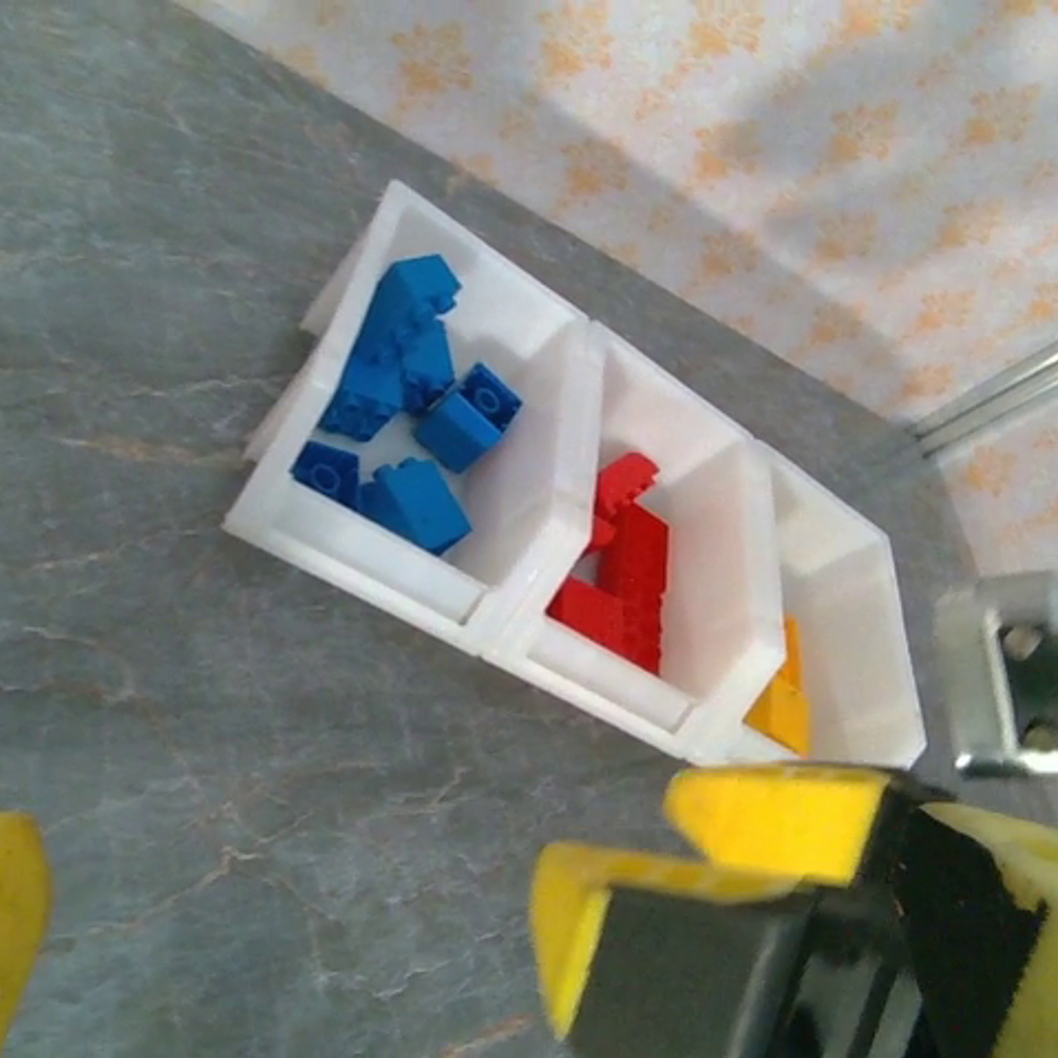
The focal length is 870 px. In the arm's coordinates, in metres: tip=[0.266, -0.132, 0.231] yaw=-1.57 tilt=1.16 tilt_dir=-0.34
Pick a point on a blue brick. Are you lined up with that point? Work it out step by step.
Blue brick: at (409, 498)
Spot straight below the gripper: (7, 1009)
Offset right in the image: about 0.102 m
Offset up in the image: about 0.199 m
Image right, in the arm's axes = (cos(yaw), sin(yaw)) = (cos(-1.57), sin(-1.57)) = (0.001, -1.000)
Image up, in the arm's axes = (-sin(yaw), cos(yaw)) = (1.000, 0.001)
Move = offset right * image right + offset up * image up = 0.102 * (0.001, -1.000) + 0.199 * (1.000, 0.001) = (0.199, -0.102) m
New position = tip + move = (0.266, -0.132) + (0.199, -0.102) = (0.465, -0.234) m
Length of the move = sqrt(0.199^2 + (-0.102)^2) = 0.224 m
Lined up (within 0.02 m)? 0.224 >= 0.02, so no
